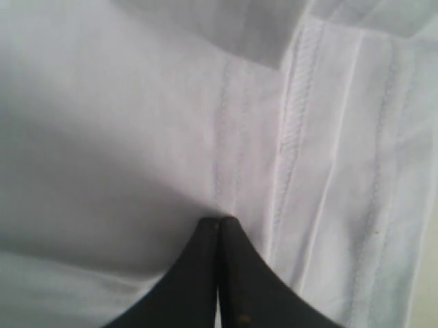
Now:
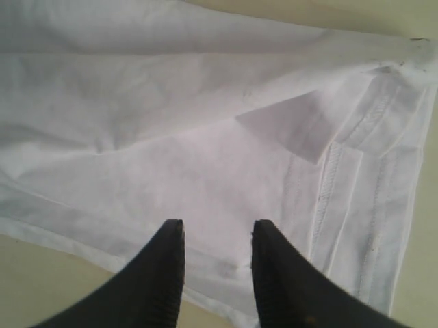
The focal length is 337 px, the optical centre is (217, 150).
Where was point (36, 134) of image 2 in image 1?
out of view
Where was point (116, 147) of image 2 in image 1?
out of view
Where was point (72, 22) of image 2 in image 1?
out of view
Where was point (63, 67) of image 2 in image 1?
out of view
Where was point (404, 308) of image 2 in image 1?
out of view
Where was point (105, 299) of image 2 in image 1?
on the gripper
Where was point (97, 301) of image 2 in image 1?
on the gripper
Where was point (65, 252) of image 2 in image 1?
out of view
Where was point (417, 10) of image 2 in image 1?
out of view
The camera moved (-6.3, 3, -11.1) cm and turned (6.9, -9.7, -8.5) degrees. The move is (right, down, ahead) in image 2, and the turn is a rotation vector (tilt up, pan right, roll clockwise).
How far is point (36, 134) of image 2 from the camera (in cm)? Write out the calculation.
Match in image 1: out of view, so can't triangulate
Estimated depth ≈ 24.5 cm
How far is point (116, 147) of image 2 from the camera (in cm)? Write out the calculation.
Match in image 1: out of view, so can't triangulate
Estimated depth ≈ 24.5 cm
